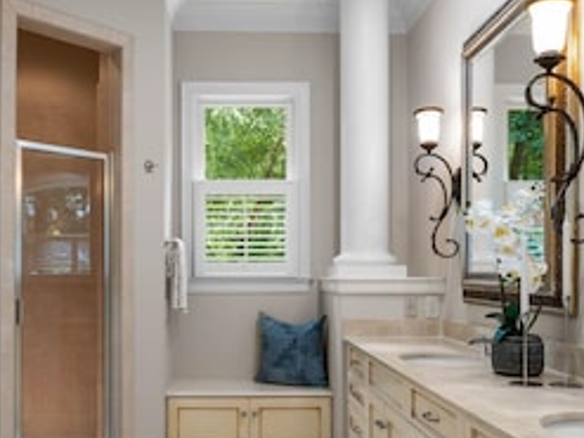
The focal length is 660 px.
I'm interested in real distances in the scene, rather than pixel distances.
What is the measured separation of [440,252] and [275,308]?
4.30ft

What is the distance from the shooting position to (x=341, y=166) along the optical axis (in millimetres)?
4147

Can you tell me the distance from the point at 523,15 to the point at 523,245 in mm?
1026

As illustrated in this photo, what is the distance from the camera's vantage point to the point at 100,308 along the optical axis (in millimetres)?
3659

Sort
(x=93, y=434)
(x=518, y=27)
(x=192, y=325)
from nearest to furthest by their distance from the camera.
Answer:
(x=518, y=27), (x=93, y=434), (x=192, y=325)

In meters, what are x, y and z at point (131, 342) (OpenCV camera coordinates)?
(-0.91, 0.70, 3.60)

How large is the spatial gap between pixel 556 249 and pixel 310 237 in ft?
7.54

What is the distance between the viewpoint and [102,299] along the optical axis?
3662 millimetres

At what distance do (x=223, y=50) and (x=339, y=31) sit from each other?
0.78 metres

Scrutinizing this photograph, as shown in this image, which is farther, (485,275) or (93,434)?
(93,434)

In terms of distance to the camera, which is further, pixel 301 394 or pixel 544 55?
pixel 301 394

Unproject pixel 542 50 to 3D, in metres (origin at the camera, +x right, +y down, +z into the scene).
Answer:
(0.74, -0.49, 2.07)

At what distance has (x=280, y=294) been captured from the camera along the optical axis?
443 cm

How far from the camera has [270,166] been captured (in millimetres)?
4576

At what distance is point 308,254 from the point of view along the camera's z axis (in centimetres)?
448

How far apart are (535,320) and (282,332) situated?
204 cm

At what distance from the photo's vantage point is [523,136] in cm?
270

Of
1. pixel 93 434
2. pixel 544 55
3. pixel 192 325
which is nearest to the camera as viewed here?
pixel 544 55

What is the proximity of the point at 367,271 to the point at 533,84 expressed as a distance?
5.72ft

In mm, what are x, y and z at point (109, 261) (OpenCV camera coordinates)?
(-1032, 251, 3656)

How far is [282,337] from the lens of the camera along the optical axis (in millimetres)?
4204

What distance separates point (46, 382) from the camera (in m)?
3.53

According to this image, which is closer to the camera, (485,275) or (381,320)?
(485,275)
